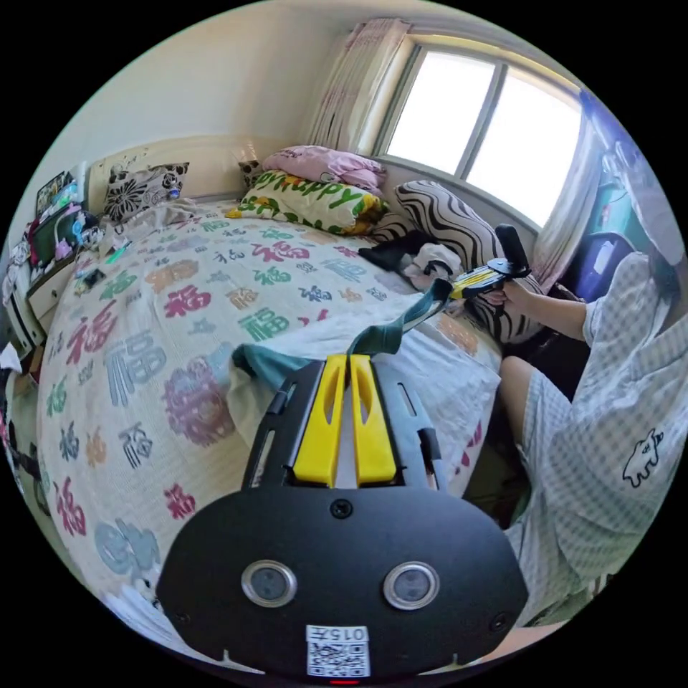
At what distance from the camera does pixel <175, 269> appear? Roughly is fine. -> 51 cm.
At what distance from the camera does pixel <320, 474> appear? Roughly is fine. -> 6 cm.
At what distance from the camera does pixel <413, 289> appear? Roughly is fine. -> 80 cm.
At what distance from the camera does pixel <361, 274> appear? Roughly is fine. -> 74 cm.
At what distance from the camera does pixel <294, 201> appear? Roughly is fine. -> 102 cm.
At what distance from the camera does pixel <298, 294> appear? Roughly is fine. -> 54 cm.
